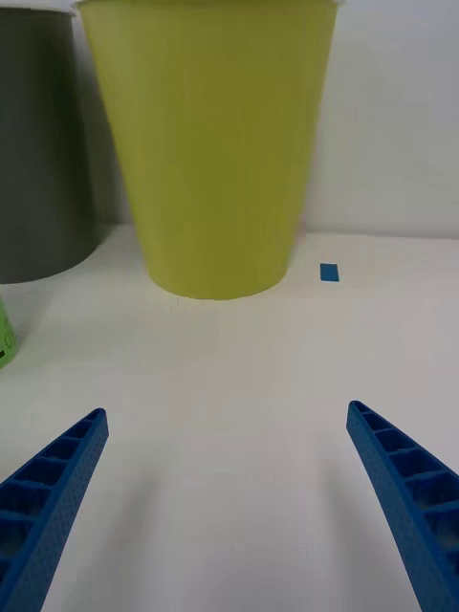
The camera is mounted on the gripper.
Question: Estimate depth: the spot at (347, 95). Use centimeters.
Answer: 40.3 centimeters

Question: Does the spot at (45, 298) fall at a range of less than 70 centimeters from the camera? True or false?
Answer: true

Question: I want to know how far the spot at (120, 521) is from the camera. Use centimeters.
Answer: 19.4 centimeters

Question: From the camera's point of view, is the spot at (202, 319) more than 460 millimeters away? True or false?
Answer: false

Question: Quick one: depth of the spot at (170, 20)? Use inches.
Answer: 8.9 inches

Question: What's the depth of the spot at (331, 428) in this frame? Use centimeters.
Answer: 24.1 centimeters

